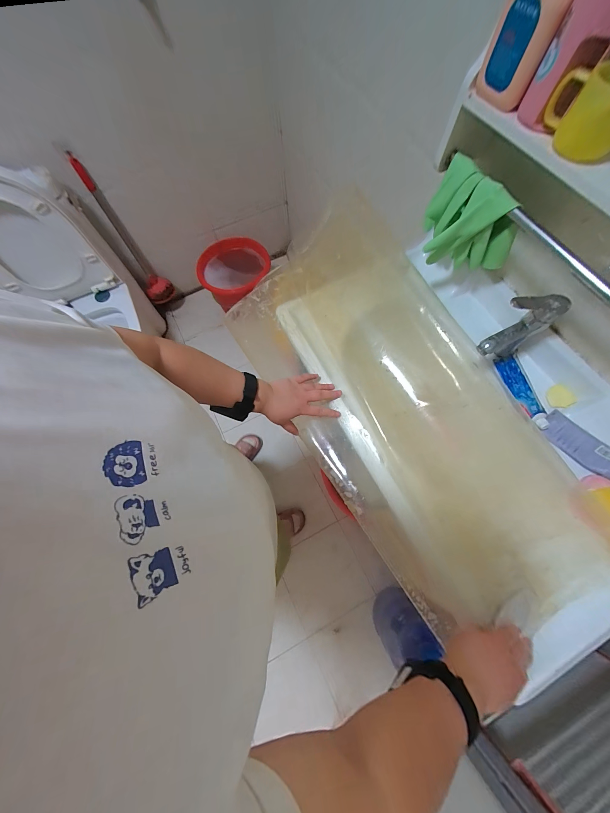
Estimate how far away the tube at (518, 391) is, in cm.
57.1
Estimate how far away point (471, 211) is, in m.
0.465
